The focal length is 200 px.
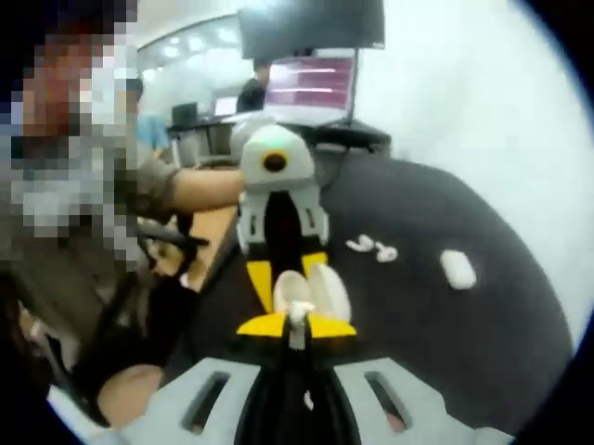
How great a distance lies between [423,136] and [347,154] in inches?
21.97

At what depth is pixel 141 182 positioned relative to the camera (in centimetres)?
25.8

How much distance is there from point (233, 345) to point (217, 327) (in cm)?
9.6

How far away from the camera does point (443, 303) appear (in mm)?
159

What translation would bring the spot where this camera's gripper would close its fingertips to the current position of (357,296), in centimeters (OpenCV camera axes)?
(4.9, 1.6, 5.0)

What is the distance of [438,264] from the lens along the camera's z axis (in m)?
0.207

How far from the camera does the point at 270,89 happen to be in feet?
2.252

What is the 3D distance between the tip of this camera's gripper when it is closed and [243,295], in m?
0.079

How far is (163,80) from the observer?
1723 mm

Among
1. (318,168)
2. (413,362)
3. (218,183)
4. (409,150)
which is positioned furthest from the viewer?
(409,150)

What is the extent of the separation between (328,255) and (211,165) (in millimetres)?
2646

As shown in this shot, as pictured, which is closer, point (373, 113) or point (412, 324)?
point (412, 324)

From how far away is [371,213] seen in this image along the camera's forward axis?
11.90 inches

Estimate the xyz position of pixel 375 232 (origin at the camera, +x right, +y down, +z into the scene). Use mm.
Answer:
(111, 12, 262)

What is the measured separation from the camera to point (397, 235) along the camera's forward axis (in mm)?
258

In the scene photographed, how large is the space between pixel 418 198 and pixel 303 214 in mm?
305

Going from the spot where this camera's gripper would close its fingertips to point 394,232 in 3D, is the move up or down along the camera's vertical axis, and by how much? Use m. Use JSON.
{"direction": "up", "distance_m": 0.043}

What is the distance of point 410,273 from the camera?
0.198m

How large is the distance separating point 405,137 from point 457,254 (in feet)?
3.399

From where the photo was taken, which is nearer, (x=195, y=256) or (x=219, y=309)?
(x=219, y=309)

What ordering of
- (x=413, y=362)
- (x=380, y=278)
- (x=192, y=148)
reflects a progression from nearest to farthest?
1. (x=413, y=362)
2. (x=380, y=278)
3. (x=192, y=148)

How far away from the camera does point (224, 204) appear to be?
0.325 meters

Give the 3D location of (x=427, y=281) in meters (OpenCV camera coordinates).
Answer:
(0.154, 0.068, 0.187)

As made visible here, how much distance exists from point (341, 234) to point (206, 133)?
258.1 centimetres

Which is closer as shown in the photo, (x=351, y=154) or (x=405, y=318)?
(x=405, y=318)

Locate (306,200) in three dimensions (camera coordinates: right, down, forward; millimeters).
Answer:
(10, -24, 204)

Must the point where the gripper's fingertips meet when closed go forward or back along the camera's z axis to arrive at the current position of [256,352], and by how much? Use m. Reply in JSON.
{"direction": "back", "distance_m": 0.064}
